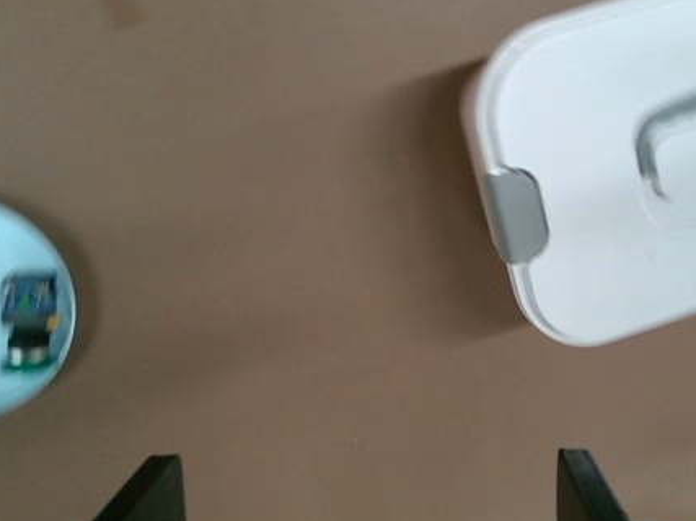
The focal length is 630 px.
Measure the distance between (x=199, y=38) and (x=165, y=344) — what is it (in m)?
0.266

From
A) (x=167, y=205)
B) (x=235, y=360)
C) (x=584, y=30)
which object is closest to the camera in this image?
(x=584, y=30)

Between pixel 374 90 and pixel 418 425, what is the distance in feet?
1.076

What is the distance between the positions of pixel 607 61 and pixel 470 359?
1.055ft

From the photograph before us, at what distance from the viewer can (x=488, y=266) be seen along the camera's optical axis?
1.953 feet

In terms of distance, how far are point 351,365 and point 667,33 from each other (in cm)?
39.0

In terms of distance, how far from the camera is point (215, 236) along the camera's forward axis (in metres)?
0.560

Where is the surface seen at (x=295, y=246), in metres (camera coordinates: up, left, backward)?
(0.013, 0.045, -0.570)

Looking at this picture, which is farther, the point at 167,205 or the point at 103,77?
the point at 167,205

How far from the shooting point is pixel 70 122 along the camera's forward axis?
1.717 ft

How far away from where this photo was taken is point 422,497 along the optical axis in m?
0.656

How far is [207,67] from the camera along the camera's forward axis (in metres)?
0.521

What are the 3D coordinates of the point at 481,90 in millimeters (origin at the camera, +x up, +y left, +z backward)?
(113, -88, -405)

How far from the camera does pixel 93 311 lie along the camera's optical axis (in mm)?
567

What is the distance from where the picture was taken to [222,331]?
584 mm

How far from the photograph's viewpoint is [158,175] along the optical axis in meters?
0.541

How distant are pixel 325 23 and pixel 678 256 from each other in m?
0.338

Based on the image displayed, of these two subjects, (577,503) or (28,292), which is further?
(28,292)

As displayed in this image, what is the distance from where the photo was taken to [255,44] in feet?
1.706

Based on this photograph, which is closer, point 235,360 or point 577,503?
point 577,503

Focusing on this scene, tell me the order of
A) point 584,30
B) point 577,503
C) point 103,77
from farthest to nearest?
1. point 103,77
2. point 584,30
3. point 577,503

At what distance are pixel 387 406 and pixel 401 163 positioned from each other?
23.7 cm

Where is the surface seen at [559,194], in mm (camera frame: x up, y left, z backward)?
(46, -147, -426)
